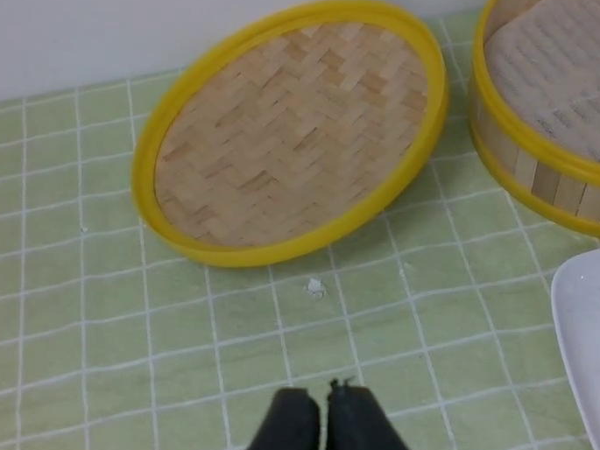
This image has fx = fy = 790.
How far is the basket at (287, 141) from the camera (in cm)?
59.7
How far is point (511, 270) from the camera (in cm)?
56.9
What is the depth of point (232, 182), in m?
0.627
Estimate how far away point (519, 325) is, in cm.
54.5
